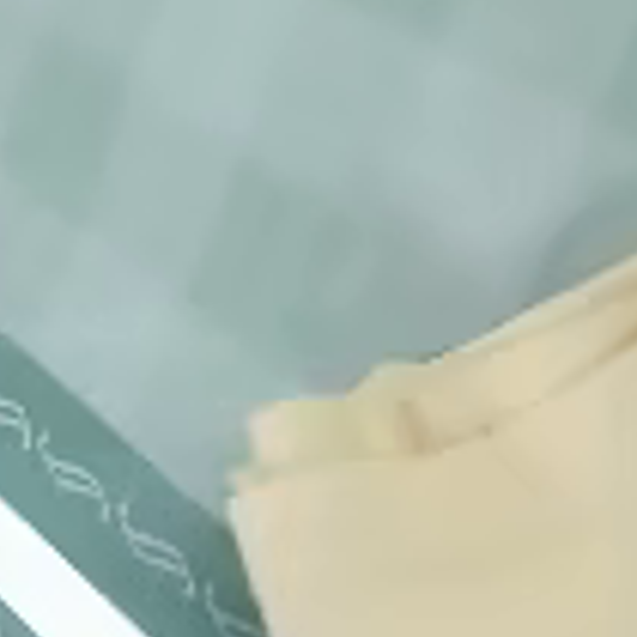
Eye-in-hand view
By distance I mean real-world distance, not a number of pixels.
est. distance pixel column 142, row 549 to pixel column 251, row 603 - 0.039 meters.
range to pixel column 142, row 549 - 0.364 meters.
estimated 3D distance, pixel column 136, row 385 to pixel column 172, row 81 - 0.078 meters.
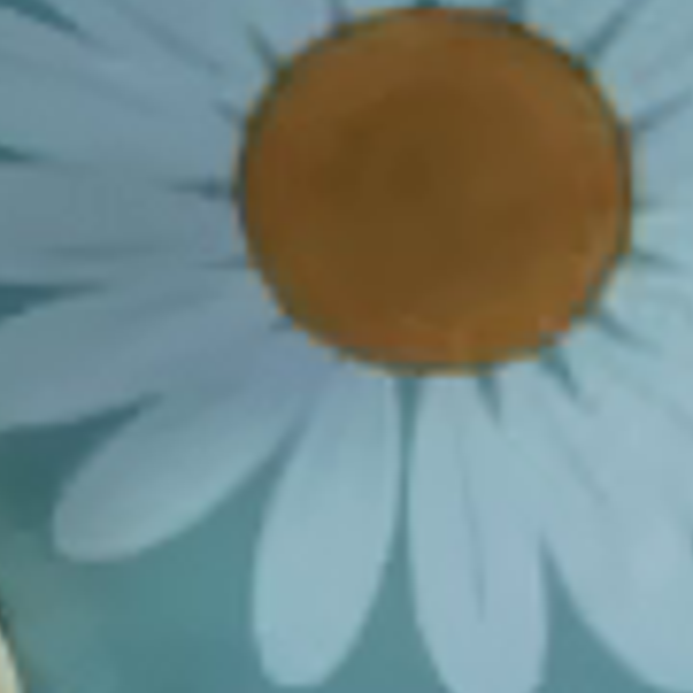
est. distance pixel column 565, row 96 to pixel column 450, row 427 - 0.040 meters.
range to pixel column 350, row 612 - 0.216 meters.
estimated 3D distance, pixel column 458, row 342 to pixel column 635, row 527 - 0.029 meters.
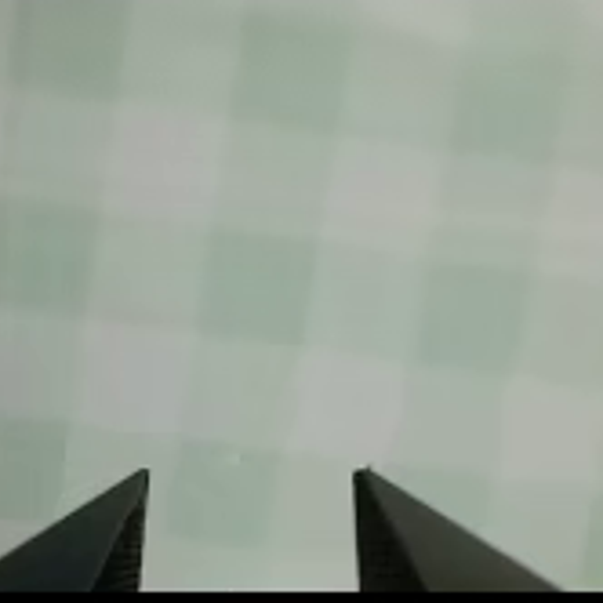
est. distance pixel column 67, row 56 to pixel column 52, row 408 - 0.129 meters.
range to pixel column 38, row 197 - 0.302 meters.
estimated 3D distance, pixel column 277, row 248 to pixel column 179, row 266 - 0.037 meters.
